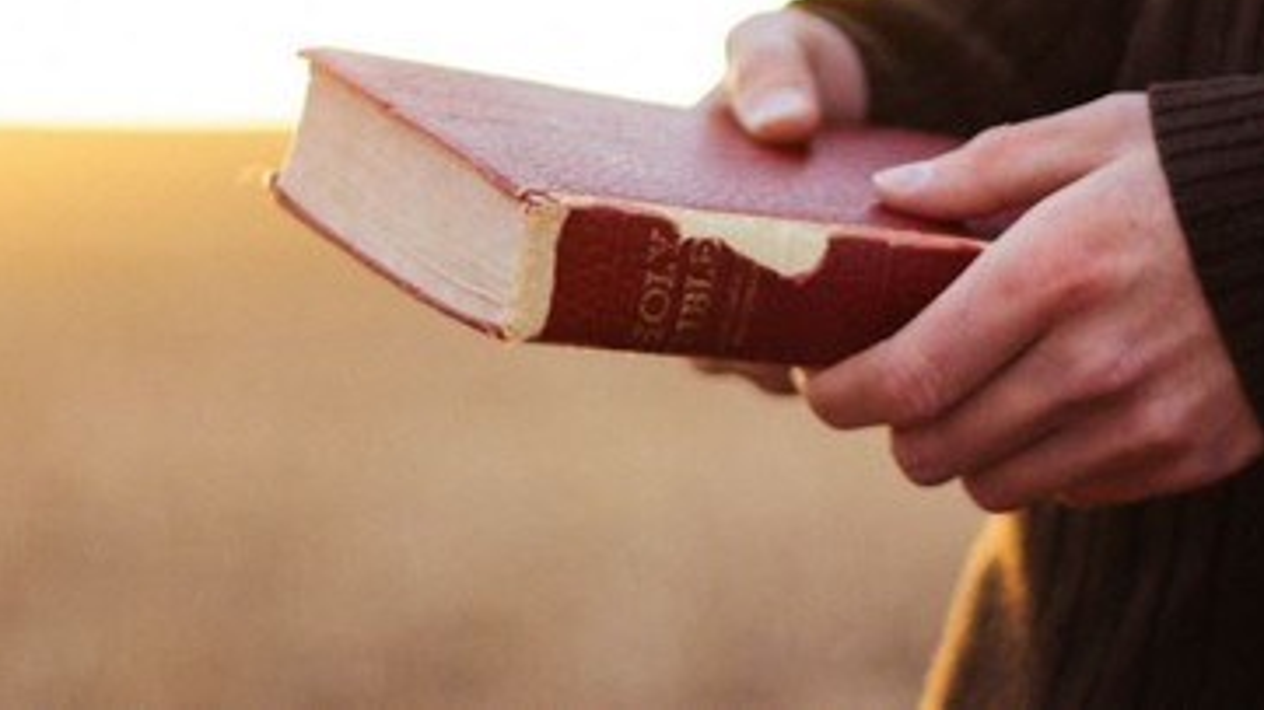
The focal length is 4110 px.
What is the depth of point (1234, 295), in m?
1.048
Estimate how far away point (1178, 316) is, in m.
1.056
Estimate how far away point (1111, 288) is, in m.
1.055
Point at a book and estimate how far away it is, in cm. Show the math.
Position in the image: (607, 211)
Edges: (292, 155), (964, 267)
Apparent size = sqrt((964 - 292)^2 + (267 - 155)^2) = 681 px
Physical size: about 17.7 cm
Depth = focal length * physical size / apparent size = 4110 * 17.7 / 681 = 106.8 cm
